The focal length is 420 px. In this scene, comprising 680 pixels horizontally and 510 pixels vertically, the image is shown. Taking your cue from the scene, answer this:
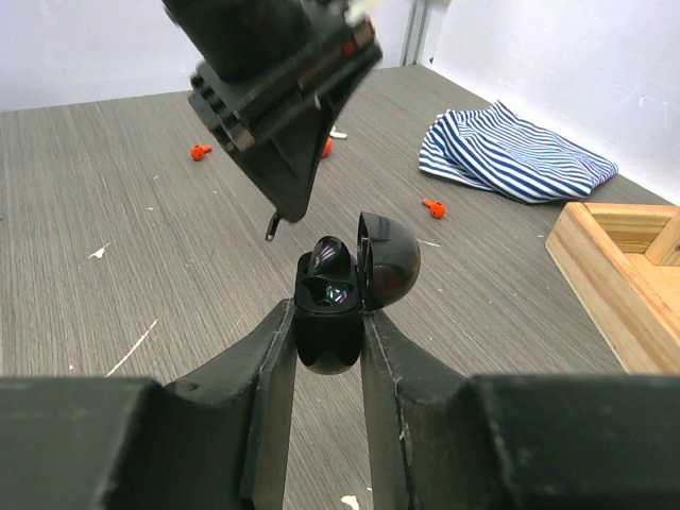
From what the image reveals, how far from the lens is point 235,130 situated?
198mm

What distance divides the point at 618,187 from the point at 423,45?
0.48 m

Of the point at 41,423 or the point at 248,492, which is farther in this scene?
the point at 248,492

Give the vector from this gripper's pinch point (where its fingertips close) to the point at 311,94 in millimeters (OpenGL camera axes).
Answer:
(-9, 102, -63)

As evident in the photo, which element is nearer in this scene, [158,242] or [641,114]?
[158,242]

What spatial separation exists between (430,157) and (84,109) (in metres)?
0.45

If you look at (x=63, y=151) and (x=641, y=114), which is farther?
(x=641, y=114)

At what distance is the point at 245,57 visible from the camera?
0.637 ft

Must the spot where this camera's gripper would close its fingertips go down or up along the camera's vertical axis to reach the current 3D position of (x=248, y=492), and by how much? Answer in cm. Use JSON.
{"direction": "down", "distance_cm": 2.2}

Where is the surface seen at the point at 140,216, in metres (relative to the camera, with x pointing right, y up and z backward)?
(-0.182, 0.041, -0.390)

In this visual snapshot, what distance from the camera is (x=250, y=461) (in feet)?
0.22

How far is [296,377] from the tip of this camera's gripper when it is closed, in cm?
14.7

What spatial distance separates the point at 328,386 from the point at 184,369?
9.7 centimetres

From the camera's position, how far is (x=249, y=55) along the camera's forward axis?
193mm

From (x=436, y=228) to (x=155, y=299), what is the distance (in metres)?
0.26

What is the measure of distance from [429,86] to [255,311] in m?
0.56

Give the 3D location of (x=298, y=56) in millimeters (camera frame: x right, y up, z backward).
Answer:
(-17, 95, -194)

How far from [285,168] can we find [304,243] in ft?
0.45

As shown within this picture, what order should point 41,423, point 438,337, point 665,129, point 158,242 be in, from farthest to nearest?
point 665,129, point 158,242, point 438,337, point 41,423

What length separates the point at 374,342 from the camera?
0.335ft

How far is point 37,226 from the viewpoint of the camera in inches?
14.44

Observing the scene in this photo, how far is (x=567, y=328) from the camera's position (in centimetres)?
33.3

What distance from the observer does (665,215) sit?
1.227 feet

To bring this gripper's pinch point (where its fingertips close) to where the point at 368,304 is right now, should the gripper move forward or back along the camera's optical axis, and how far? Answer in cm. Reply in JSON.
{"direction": "back", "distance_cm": 3.0}

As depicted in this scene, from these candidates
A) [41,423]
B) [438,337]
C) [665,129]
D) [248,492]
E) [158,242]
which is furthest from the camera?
[665,129]

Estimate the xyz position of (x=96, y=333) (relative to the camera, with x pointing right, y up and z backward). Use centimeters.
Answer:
(-16.8, -5.2, -29.2)

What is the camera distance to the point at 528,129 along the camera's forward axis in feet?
1.86
